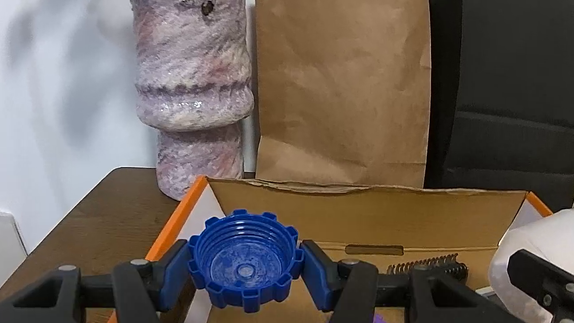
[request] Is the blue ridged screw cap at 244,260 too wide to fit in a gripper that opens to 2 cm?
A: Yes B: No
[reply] A: Yes
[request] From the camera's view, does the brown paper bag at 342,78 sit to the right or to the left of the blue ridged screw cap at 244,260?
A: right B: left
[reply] A: right
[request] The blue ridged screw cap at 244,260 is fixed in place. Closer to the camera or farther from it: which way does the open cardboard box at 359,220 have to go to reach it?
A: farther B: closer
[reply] B: closer
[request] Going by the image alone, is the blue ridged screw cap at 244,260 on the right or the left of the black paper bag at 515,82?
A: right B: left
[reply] B: left
